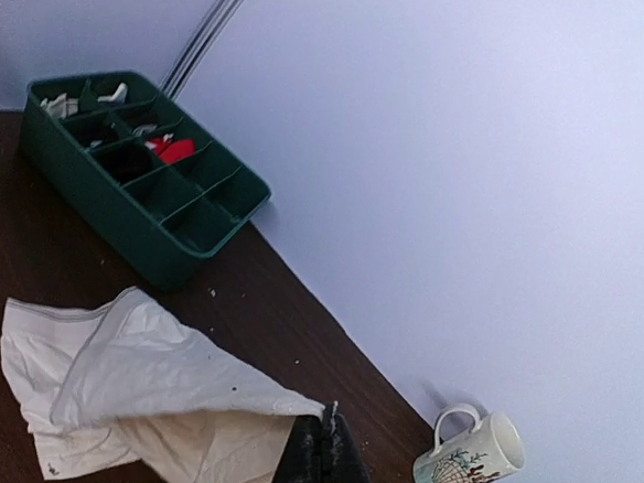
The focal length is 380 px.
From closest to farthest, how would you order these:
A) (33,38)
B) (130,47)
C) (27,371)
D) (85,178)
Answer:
(27,371), (85,178), (33,38), (130,47)

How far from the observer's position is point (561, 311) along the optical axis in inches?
17.72

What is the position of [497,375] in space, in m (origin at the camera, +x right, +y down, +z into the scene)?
(0.267, 0.204, 0.501)

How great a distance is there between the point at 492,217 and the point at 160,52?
61.6 centimetres

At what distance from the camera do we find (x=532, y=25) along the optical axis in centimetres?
39.8

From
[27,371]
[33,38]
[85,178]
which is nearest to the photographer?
[27,371]

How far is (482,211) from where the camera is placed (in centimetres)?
47.7

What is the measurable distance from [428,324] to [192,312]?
33.5 cm

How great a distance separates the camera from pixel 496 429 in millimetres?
434

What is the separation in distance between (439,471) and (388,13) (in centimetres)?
64.5

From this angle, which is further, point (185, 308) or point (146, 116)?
point (146, 116)

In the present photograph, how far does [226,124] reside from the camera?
0.617 m

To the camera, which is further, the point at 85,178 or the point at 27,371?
the point at 85,178

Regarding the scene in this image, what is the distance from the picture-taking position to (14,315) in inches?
9.34

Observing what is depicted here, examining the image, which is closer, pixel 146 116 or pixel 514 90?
pixel 514 90

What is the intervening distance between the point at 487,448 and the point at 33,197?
608mm

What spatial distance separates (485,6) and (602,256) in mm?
384

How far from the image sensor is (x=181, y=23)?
55.0cm

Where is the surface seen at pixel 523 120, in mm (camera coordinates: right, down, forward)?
(270, -159, 433)

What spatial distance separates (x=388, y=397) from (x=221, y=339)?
0.286m

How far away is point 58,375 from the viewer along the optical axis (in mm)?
240

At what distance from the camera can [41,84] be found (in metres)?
0.327

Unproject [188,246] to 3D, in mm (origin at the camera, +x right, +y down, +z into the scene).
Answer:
(-171, 7, 458)
